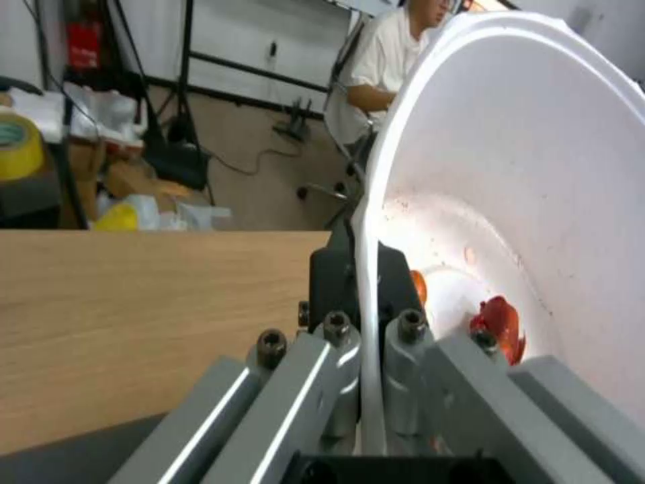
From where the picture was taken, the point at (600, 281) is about 8.3 inches away.
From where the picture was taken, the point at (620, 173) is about 7.7 inches away.
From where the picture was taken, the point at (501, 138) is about 8.4 inches away.
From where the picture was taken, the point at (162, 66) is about 96.0 inches away.
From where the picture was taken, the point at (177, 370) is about 17.5 inches away.
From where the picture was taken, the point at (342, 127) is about 73.6 inches away.
